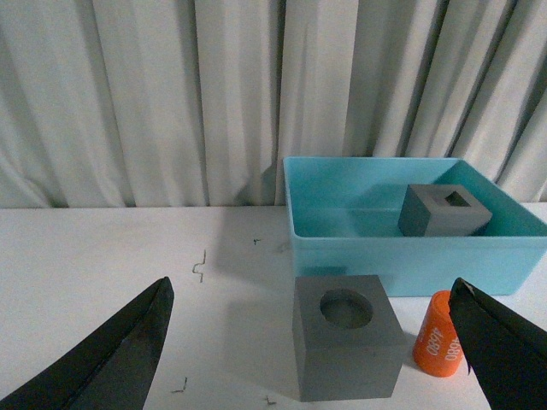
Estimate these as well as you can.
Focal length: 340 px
Which way and how far, horizontally and vertically, to line the fingers up with the orange cylinder at pixel x=433, y=346?

14.9 cm right and 21.3 cm down in the end effector's frame.

Along the approach axis only, how far from the fingertips to the orange cylinder at pixel x=433, y=346?

That'd be 14.3 cm.

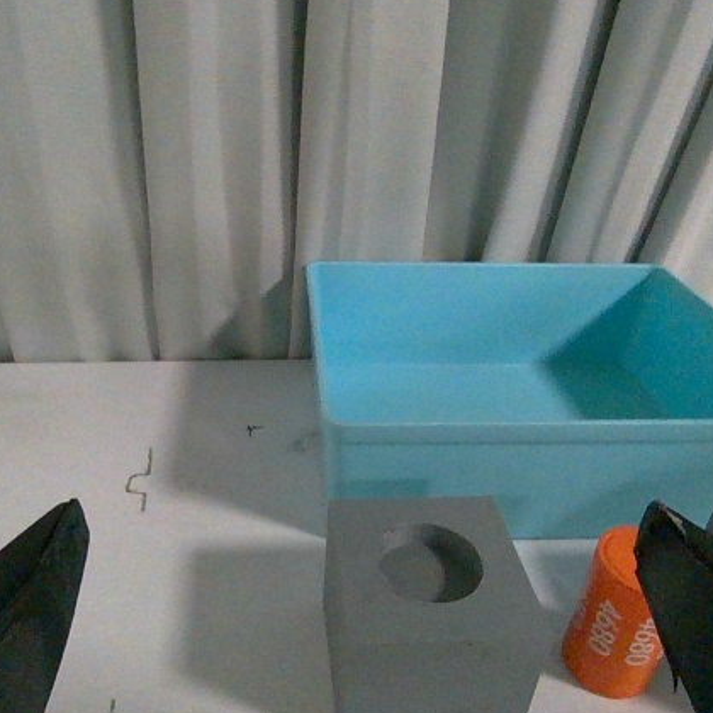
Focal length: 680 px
Which way and how far, horizontally and vertically, to line the fingers up with the orange cylinder?

14.9 cm right and 20.0 cm down in the end effector's frame.

Along the approach axis only, how far from the fingertips to the orange cylinder?

That'd be 14.3 cm.

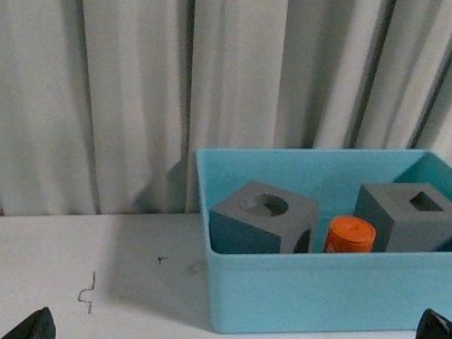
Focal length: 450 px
Along the approach axis only, how far from the fingertips to the box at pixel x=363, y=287?

That'd be 24.4 cm.

